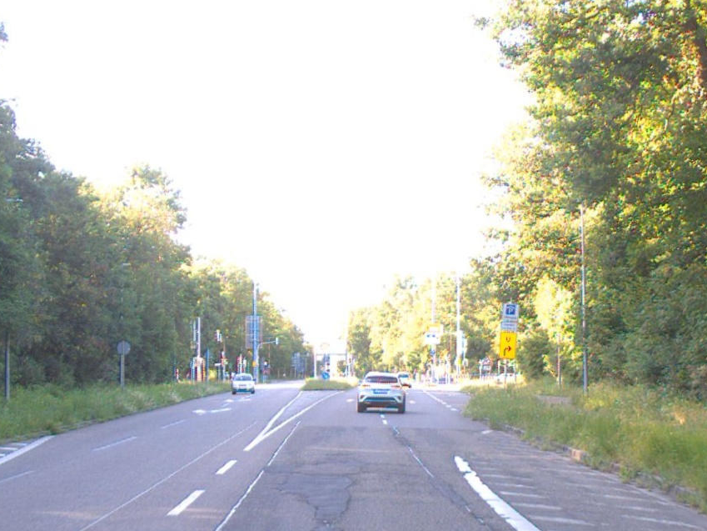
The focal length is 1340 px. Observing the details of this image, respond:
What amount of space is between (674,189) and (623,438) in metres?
14.0

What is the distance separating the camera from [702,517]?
15547mm

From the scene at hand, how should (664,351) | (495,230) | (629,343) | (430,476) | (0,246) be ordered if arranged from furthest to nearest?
(495,230), (0,246), (629,343), (664,351), (430,476)

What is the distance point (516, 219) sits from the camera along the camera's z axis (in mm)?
67973

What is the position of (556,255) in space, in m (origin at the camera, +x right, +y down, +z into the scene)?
(9.77, -0.46, 64.53)

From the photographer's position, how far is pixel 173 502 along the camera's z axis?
53.5ft

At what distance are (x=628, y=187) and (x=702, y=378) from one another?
19.5 feet

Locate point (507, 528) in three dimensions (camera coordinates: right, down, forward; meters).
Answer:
(1.61, 2.61, 13.83)

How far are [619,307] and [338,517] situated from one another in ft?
121

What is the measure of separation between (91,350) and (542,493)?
6193 centimetres

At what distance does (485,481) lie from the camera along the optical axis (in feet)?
65.9

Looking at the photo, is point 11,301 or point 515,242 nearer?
point 11,301

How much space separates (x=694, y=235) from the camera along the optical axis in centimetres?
3589

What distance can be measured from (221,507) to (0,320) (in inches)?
1482

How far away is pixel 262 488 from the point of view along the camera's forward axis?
1842cm

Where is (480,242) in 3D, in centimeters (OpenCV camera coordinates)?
(664, -112, 7001)

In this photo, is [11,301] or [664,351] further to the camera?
[11,301]

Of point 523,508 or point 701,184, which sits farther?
point 701,184

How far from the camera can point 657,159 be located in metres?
40.7

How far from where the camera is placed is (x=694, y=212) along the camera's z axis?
3582 cm

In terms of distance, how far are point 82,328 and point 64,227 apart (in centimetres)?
692

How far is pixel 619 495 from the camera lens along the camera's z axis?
59.5ft

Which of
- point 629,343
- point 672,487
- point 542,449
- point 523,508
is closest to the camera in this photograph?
point 523,508
